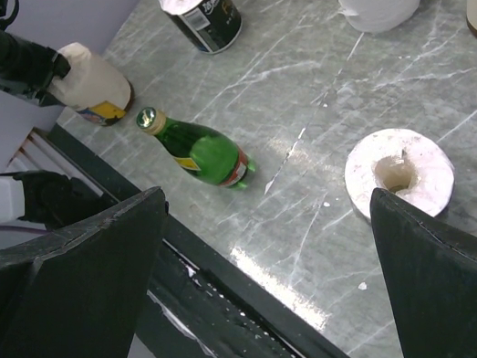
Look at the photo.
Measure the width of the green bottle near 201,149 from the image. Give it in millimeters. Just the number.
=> 56
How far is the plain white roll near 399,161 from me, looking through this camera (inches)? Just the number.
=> 13.5
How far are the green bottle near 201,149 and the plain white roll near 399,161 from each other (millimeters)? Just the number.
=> 226
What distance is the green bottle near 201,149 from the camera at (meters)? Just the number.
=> 0.429
